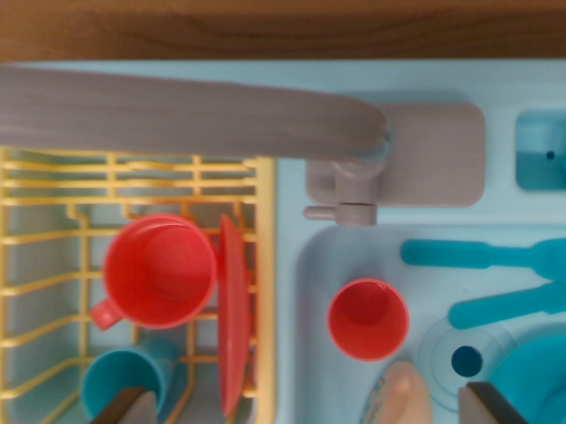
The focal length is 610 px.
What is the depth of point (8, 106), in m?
0.122
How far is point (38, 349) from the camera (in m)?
0.325
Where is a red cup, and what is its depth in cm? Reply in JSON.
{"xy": [160, 260], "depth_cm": 35.1}
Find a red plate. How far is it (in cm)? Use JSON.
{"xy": [233, 300], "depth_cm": 26.4}
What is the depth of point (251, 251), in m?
0.304
